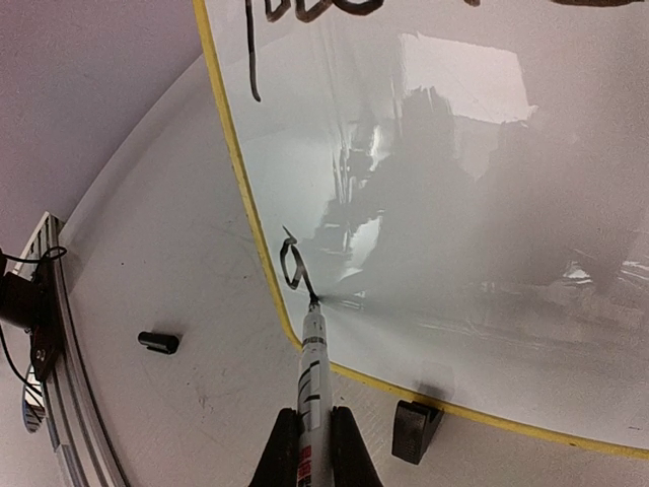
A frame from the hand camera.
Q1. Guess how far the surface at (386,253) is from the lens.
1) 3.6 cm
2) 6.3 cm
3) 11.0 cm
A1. 3)

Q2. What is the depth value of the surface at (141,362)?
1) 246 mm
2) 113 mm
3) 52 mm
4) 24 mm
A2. 1)

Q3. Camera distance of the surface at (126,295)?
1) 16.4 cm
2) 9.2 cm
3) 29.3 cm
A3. 3)

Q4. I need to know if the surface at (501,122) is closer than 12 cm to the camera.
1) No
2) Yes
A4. 2)

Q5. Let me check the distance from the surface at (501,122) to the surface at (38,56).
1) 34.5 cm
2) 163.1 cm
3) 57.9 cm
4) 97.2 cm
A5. 3)

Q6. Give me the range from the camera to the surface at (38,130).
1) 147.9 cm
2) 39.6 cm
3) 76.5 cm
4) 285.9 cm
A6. 2)

